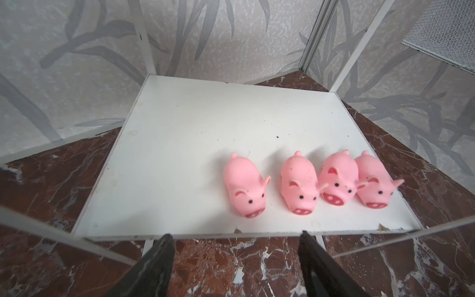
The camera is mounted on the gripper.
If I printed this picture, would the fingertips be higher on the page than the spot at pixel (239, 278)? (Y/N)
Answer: Y.
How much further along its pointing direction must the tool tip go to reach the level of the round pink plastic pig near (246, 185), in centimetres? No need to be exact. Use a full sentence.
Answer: The axial distance from the jaws to the round pink plastic pig near (246, 185) is 4 cm.
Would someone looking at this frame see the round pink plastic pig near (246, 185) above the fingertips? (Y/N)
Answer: Y.
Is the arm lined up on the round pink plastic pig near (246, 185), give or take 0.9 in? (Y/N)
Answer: Y
